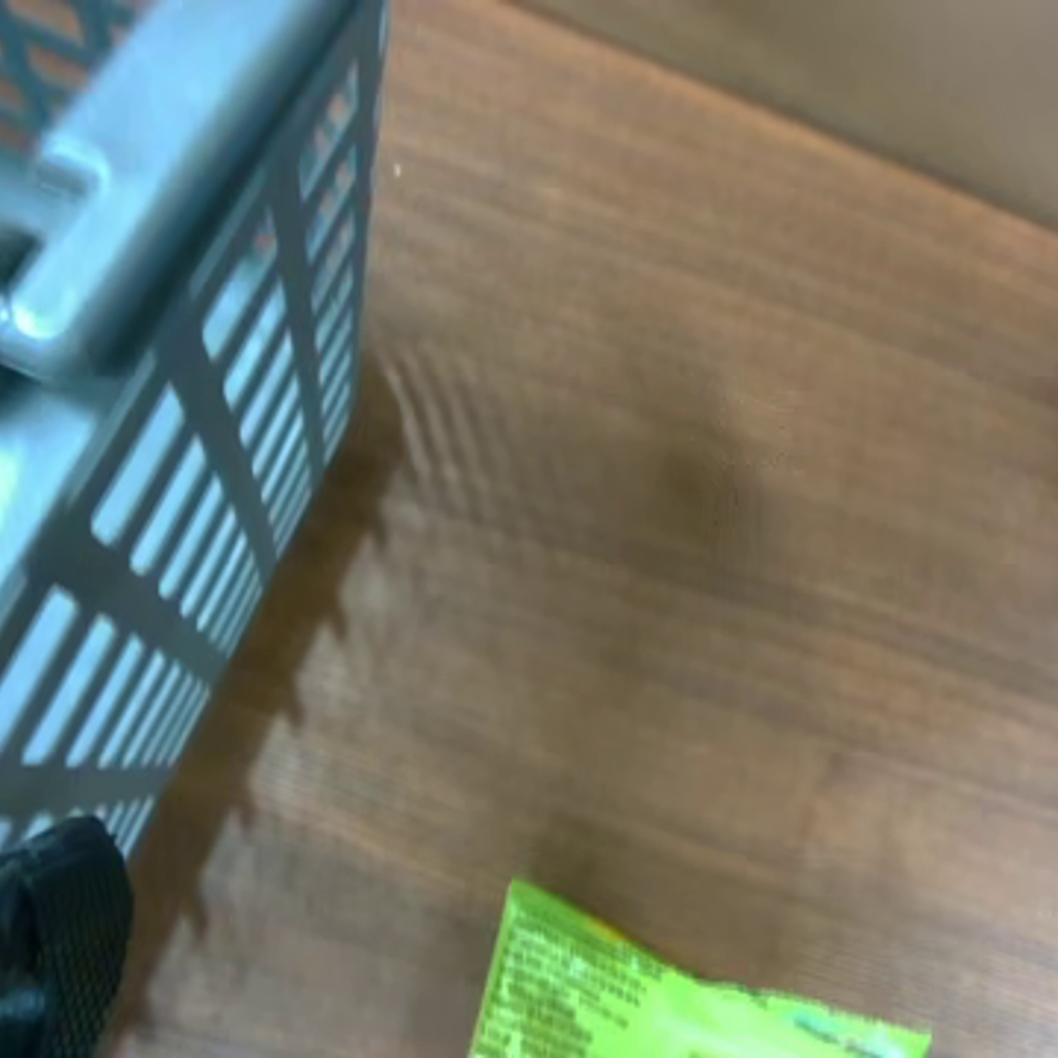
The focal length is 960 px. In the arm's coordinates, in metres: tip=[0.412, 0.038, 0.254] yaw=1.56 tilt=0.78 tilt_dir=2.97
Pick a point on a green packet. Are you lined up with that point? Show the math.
Green packet: at (583, 1000)
Spot straight below the gripper: (485, 848)
Error right in the picture ≈ 0.033 m
Error up in the picture ≈ -0.048 m
Picture right, in the arm's axes = (cos(yaw), sin(yaw)) = (cos(1.56), sin(1.56)) = (0.011, 1.000)
Picture up, in the arm's axes = (-sin(yaw), cos(yaw)) = (-1.000, 0.011)
Move = error right × picture right + error up × picture up = 0.033 × (0.011, 1.000) + (-0.048) × (-1.000, 0.011) = (0.048, 0.032) m
Target = tip + move = (0.412, 0.038) + (0.048, 0.032) = (0.460, 0.070) m
Length of the move = √(0.048² + 0.032²) = 0.058 m
Lined up (within 0.02 m)? 0.058 ≥ 0.02, so no
